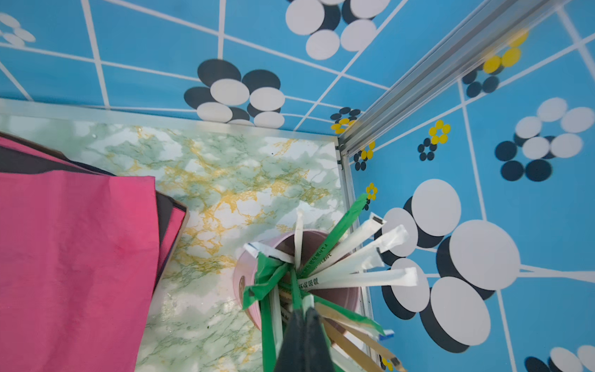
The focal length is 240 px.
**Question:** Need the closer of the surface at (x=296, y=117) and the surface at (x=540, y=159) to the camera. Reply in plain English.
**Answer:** The surface at (x=540, y=159) is closest.

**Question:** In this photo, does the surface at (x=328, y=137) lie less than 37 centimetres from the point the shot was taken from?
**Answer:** No.

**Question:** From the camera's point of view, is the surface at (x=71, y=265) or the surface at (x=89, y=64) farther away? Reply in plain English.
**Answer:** The surface at (x=89, y=64) is more distant.

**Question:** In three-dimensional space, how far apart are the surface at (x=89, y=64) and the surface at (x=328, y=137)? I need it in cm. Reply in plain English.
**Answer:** About 37.3 centimetres.

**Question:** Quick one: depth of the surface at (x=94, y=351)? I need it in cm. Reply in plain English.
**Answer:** About 22.6 centimetres from the camera.

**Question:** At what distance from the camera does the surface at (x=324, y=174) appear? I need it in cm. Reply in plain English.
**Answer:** Approximately 43.8 centimetres.

